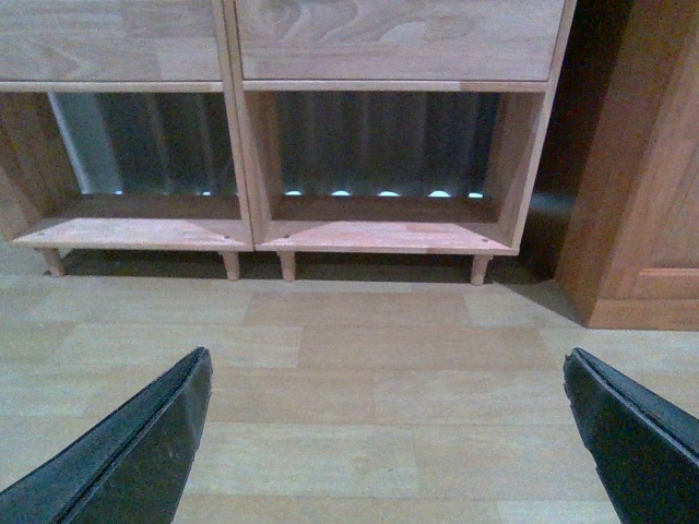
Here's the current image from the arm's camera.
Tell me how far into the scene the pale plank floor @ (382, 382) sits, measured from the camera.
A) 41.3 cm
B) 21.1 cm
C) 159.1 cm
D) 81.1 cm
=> D)
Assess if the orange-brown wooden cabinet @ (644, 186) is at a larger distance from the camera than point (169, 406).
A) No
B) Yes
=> B)
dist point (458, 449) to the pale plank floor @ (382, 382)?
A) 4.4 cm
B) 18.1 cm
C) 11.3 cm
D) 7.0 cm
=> B)
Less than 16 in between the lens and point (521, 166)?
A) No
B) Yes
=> A)
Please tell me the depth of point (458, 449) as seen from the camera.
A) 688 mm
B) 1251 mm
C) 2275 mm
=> A)
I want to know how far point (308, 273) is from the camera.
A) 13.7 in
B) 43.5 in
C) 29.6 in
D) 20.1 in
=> B)
